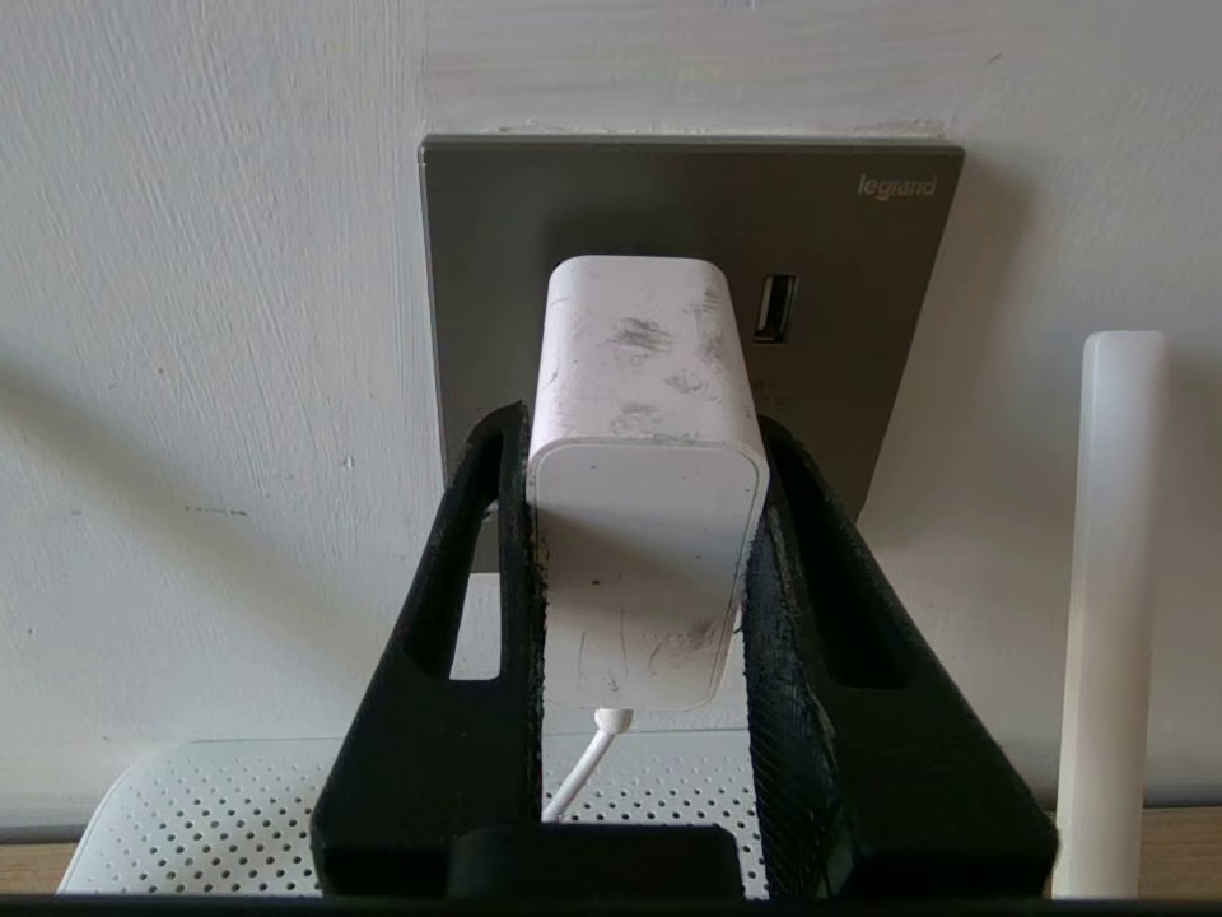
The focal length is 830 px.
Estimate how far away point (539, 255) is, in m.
0.140
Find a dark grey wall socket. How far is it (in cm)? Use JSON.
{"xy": [853, 254], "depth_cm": 14.3}
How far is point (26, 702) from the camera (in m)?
0.205
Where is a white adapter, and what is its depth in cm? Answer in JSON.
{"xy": [642, 381], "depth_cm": 10.8}
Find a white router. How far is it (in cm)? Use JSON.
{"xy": [189, 815], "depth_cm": 19.5}
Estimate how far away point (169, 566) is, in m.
0.184
